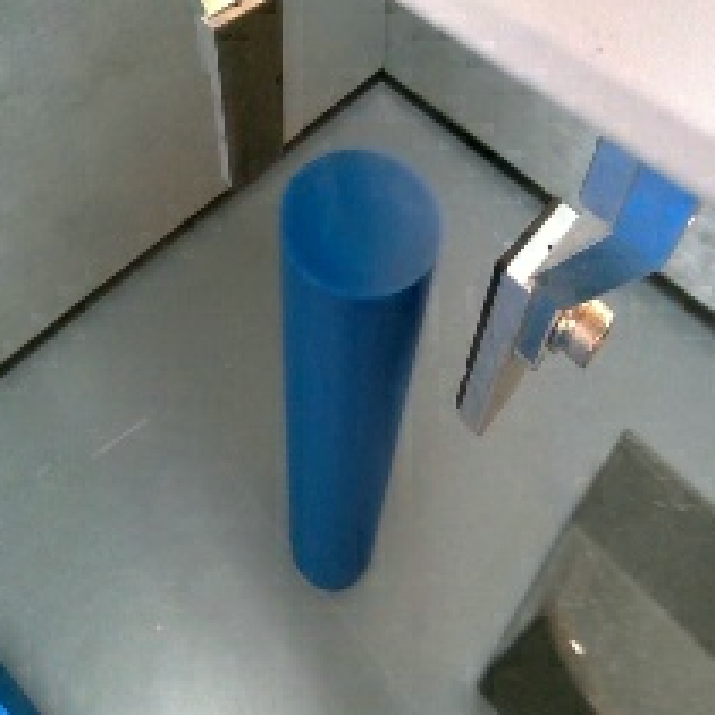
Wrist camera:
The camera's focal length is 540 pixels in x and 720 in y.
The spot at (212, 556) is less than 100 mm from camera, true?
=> no
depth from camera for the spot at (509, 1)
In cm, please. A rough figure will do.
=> Looks like 7 cm.
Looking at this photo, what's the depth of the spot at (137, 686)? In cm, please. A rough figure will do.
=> 21 cm or so.
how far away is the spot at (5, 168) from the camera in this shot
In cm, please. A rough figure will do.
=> Approximately 26 cm.
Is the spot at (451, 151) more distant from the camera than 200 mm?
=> yes
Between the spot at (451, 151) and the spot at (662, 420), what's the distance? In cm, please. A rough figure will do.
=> Straight line: 19 cm.
